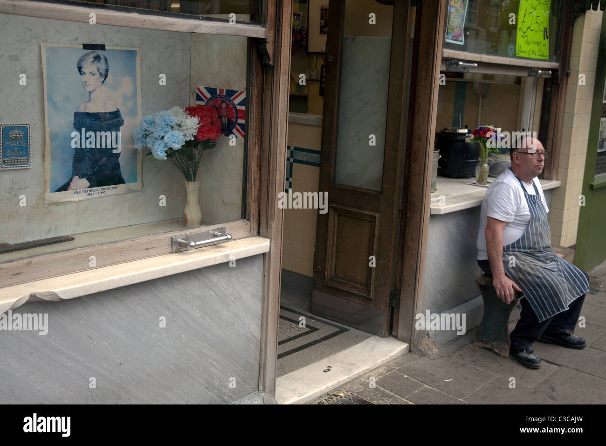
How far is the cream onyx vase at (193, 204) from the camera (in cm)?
340.2
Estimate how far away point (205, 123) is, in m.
3.42
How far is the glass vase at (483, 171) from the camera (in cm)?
554.7
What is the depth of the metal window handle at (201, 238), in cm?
330.1
